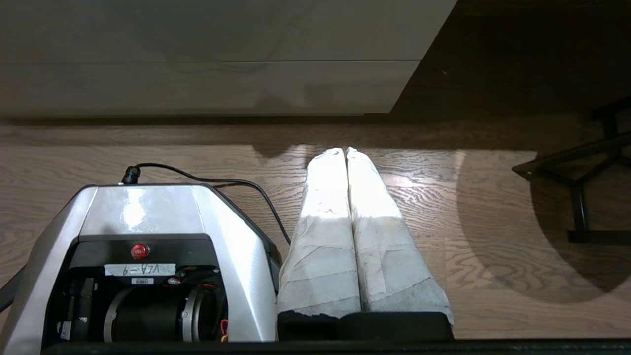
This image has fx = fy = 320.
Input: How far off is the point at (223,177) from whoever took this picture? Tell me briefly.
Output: It's about 33.0in away.
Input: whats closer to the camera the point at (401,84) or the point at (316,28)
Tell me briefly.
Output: Should be the point at (316,28).
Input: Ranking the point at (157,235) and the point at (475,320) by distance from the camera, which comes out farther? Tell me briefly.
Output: The point at (475,320), it's more distant.
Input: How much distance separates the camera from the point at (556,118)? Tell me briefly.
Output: Roughly 33.5in.
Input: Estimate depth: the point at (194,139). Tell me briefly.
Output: I'd say 33.7in.
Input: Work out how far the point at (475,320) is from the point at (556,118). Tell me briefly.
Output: Around 22.9in, point to point.
